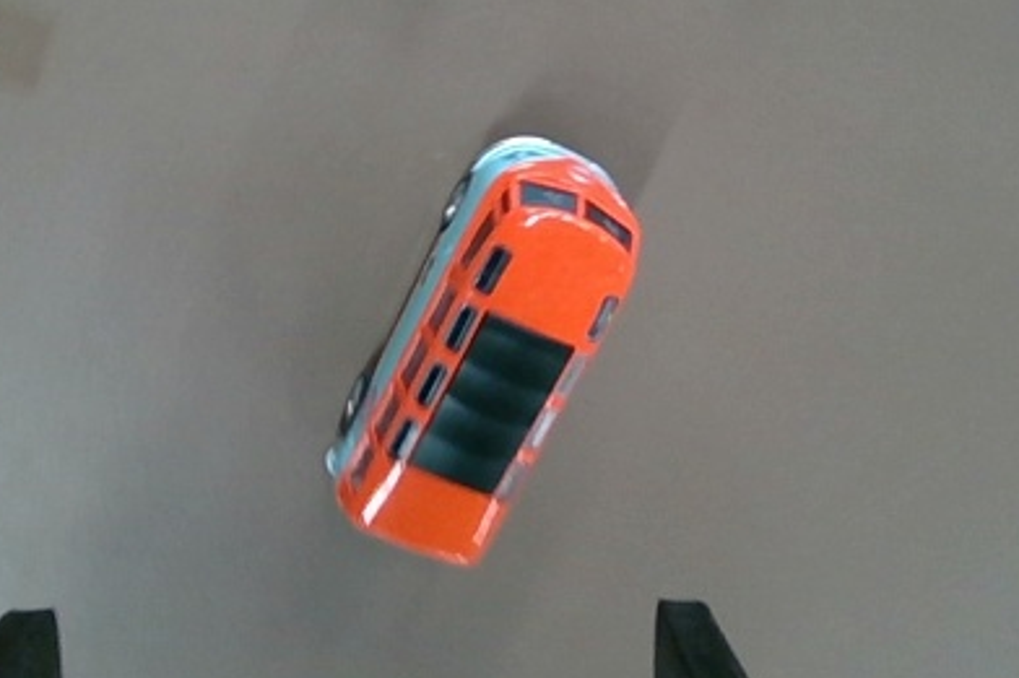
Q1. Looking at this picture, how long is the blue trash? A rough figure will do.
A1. I can't tell, because I don't see any blue trash.

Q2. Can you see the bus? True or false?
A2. true

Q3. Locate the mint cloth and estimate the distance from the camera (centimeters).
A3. There isn't a mint cloth in this view.

